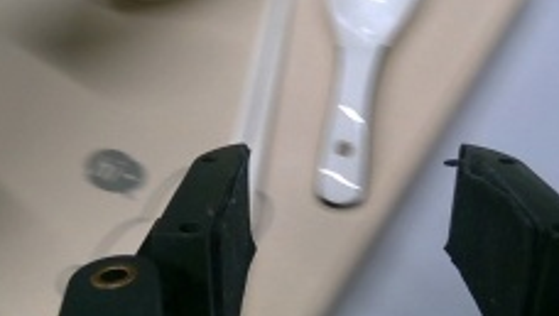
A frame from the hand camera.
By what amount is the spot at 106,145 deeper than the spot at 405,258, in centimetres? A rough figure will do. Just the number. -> 6
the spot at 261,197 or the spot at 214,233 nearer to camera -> spot at 214,233
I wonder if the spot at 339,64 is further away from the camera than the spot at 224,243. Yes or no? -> yes
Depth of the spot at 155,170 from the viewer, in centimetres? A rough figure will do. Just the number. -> 22
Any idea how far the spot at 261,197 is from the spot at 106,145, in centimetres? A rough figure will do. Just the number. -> 8
